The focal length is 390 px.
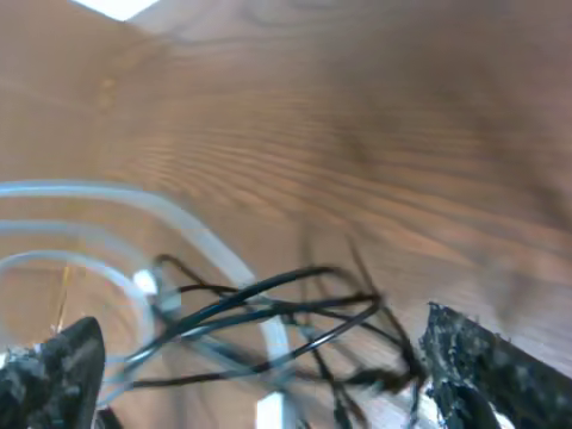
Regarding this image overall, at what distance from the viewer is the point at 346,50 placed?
1.179 feet

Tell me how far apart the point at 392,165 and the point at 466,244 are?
0.083 m

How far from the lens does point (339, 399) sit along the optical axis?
0.318m

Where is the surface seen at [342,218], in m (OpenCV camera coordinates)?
(0.048, 0.004, 0.338)

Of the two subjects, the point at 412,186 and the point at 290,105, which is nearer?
the point at 412,186

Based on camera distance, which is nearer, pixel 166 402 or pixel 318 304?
pixel 318 304

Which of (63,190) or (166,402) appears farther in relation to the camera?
(63,190)

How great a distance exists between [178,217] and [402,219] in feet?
1.128

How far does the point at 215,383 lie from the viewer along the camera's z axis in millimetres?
437

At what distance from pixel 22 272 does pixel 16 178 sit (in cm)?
21.4

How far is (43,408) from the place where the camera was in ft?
0.232

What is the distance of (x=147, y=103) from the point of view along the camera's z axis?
0.680 metres

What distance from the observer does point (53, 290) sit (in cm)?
87.3

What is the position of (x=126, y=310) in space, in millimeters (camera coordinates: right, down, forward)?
(-267, 161, 628)

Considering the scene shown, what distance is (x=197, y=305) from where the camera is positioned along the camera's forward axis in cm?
48.1

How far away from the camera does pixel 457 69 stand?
0.930 ft

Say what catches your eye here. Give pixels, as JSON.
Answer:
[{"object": "white cable", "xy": [55, 227]}]

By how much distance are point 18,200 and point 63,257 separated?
0.168 metres
